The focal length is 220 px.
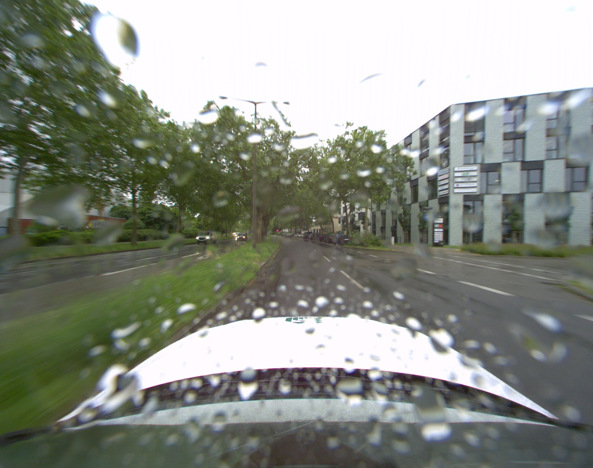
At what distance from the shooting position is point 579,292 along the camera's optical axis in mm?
5658

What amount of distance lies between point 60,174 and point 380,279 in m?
27.7

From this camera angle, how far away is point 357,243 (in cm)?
2289

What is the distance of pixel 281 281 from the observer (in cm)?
718

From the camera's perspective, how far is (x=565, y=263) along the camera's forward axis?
12465 mm

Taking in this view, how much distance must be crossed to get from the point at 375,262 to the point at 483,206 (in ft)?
82.1

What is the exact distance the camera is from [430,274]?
27.1ft

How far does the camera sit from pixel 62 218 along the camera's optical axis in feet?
95.1

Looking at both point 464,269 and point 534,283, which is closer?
point 534,283

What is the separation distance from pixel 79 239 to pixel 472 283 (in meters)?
35.0

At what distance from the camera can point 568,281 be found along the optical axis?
22.0 ft

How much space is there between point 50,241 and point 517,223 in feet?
157

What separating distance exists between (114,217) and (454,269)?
180ft

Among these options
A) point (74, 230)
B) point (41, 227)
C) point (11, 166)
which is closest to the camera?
point (11, 166)

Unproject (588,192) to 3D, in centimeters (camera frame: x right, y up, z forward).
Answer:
(3190, 436, 2454)

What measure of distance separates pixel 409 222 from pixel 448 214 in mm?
4671

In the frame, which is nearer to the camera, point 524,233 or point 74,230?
point 524,233

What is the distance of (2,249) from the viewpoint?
14.9 meters

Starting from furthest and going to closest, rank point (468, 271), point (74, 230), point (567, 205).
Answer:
point (74, 230) → point (567, 205) → point (468, 271)

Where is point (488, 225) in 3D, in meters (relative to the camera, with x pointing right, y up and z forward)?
(22.78, 0.88, 26.93)

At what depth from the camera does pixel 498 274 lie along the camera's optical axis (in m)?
8.36

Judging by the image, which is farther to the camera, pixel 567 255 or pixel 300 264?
pixel 567 255

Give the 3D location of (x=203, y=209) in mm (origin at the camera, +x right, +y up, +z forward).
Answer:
(-19591, 4547, 44589)
